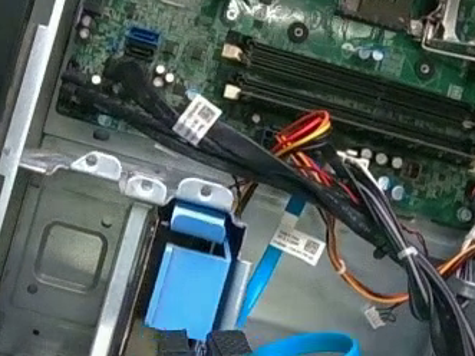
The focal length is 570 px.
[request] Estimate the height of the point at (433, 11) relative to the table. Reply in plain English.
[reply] Its height is 1.7 cm.
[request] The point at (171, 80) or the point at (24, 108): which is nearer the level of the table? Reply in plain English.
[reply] The point at (171, 80) is lower.
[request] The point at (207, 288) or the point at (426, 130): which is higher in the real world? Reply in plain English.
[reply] It's the point at (207, 288).
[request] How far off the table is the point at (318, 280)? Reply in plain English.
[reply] Its height is 0.0 cm.
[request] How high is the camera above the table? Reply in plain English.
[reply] It's 32.9 cm up.
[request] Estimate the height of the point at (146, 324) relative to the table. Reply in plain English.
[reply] Its height is 15.6 cm.
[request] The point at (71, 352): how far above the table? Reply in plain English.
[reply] It's 0.0 cm up.
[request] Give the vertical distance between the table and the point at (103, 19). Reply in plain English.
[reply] It's 1.7 cm up.
